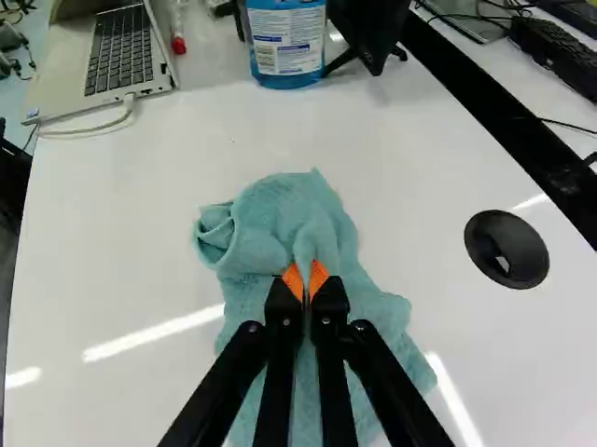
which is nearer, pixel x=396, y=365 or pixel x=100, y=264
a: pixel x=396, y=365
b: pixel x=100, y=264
a
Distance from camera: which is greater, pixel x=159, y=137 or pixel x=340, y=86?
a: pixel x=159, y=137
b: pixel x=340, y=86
b
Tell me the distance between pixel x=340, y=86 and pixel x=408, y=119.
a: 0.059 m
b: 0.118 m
b
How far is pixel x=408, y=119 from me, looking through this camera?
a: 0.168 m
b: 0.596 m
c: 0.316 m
c
